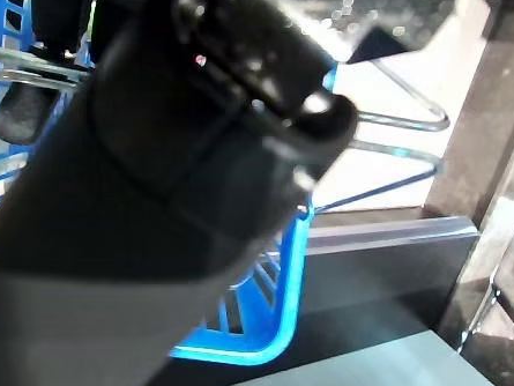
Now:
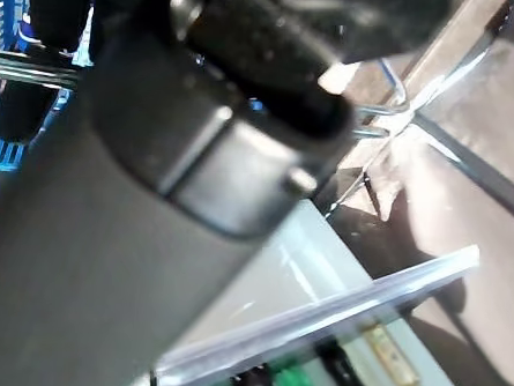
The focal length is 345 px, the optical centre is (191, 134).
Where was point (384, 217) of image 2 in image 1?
out of view
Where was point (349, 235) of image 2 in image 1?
[498, 376]
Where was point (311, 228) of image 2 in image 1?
[448, 373]
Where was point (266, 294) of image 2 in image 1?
out of view
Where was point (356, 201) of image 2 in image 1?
[493, 326]
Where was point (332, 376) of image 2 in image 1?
out of view
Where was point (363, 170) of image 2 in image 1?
[490, 281]
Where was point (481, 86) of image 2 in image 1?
out of view
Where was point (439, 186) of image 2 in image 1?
out of view
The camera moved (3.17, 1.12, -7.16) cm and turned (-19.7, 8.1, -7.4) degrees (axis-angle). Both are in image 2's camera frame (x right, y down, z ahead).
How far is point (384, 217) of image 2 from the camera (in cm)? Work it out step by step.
Match in image 1: out of view, so can't triangulate
Depth by eye ≈ 111.4 cm
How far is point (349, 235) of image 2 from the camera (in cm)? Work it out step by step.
Match in image 1: (498, 376)
Lens distortion: too large to triangulate
Depth by eye ≈ 119.7 cm
